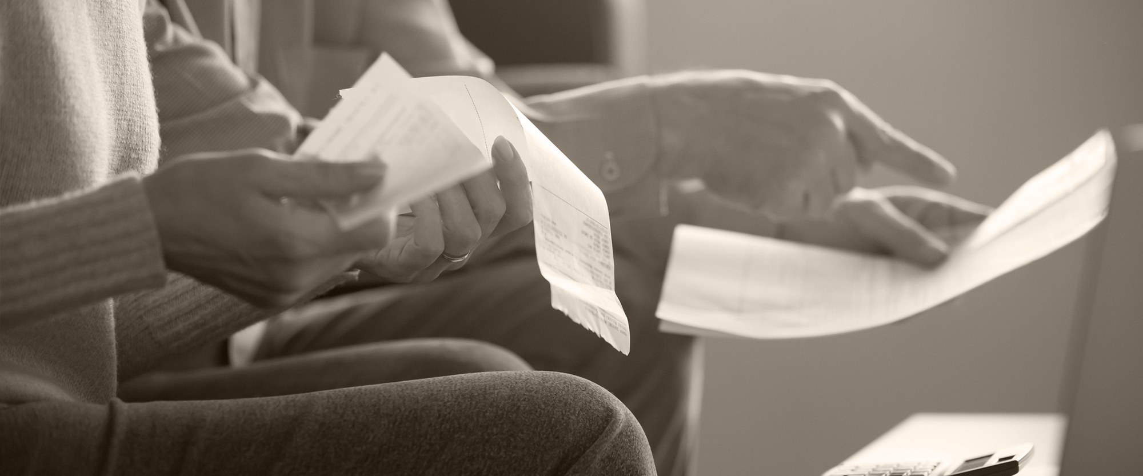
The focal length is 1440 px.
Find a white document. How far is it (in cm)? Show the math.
Pixel: (872, 282)
Edges: (659, 316), (1105, 206)
Size in pixels = sqrt((1105 - 659)^2 + (316 - 206)^2) = 459 px
Physical size ≈ 27.0 cm
Depth = focal length * physical size / size in pixels = 1440 * 27.0 / 459 = 84.7 cm
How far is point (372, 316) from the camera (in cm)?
100.5
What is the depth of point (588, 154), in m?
0.913
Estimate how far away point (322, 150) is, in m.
0.558
